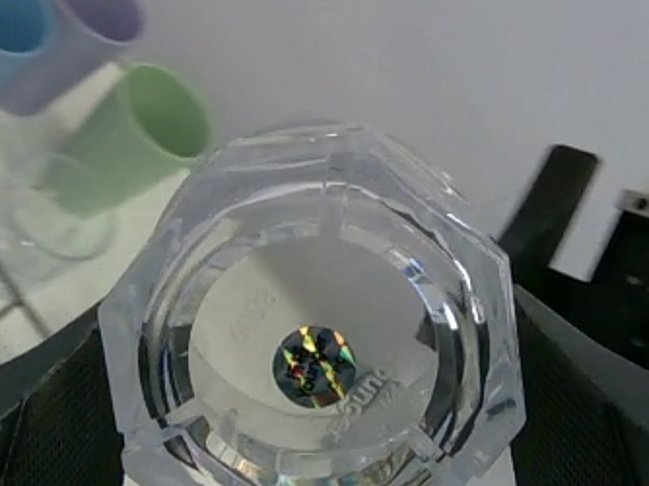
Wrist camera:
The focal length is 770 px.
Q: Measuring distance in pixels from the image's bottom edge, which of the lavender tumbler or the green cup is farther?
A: The lavender tumbler.
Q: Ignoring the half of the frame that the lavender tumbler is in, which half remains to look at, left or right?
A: Right.
